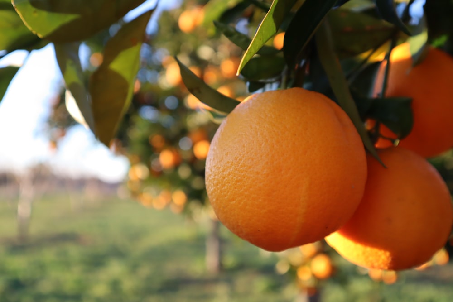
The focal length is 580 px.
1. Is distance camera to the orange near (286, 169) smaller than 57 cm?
Yes
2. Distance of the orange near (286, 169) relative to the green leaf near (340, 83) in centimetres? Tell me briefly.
6 cm or so.
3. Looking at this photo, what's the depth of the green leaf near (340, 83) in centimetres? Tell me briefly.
Depth: 30 cm.
